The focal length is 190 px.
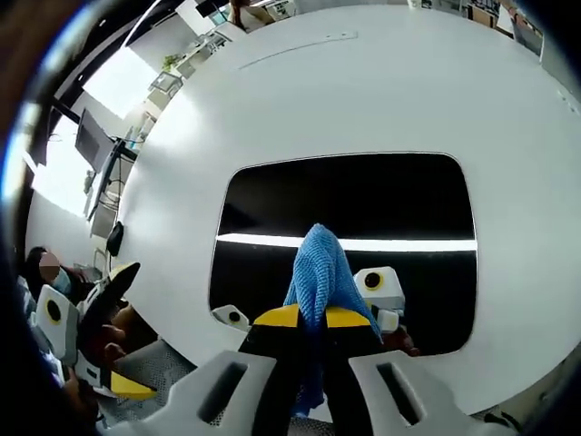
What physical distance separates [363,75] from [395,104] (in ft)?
0.254

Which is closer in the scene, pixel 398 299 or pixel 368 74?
pixel 398 299

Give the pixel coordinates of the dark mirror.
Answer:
[349,211]

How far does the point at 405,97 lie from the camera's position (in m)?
0.157

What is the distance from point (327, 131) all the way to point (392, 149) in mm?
68

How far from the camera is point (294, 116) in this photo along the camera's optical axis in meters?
0.203

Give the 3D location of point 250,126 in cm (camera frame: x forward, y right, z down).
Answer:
(22.9, -6.8, -12.7)

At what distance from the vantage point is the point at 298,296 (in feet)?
0.316

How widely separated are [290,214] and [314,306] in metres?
0.086

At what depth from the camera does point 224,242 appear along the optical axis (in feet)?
0.578

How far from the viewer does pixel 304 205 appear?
15.6 cm

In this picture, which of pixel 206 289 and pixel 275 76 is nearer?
pixel 206 289

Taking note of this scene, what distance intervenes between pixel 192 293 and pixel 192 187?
0.472ft

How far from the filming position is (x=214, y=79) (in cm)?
39.5

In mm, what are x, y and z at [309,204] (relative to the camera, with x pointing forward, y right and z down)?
(155, 7, -13)

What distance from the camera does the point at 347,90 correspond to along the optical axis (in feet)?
0.620

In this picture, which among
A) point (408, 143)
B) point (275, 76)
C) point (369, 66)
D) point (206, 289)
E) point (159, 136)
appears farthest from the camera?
point (159, 136)

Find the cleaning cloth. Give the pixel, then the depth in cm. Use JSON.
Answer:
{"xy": [319, 267], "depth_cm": 9.9}

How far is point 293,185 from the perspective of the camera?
0.166 m
